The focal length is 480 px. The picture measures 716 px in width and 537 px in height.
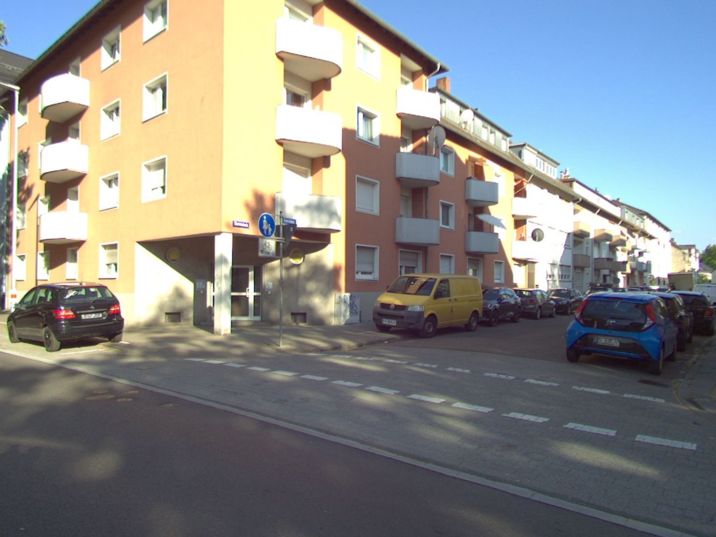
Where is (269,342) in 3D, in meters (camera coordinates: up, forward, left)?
(-1.97, 13.08, 2.44)

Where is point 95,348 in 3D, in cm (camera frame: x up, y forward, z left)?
(-200, 1177, 673)

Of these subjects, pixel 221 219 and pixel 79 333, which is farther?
pixel 221 219

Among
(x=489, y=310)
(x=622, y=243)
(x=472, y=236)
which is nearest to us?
(x=489, y=310)

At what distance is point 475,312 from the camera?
17.6m

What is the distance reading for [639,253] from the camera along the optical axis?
72.2 metres

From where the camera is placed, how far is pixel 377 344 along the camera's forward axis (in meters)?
13.8

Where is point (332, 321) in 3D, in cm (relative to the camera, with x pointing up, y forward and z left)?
(-189, 1754, 95)

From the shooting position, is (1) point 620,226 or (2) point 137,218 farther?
(1) point 620,226

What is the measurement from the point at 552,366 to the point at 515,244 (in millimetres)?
23226

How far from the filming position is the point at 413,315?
577 inches

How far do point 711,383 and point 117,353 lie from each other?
11.8m

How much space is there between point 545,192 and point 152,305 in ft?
103

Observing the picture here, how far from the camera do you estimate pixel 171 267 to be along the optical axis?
16.8m

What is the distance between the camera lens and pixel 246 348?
11994mm

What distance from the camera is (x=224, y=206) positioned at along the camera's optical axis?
13627mm

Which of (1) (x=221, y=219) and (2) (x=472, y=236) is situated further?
(2) (x=472, y=236)

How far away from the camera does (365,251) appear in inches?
774

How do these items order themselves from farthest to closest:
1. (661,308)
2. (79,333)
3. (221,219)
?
1. (221,219)
2. (79,333)
3. (661,308)

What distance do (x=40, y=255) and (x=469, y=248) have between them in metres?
22.1

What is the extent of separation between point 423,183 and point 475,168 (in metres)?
8.40

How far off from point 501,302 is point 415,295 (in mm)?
6412

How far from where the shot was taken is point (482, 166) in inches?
1139
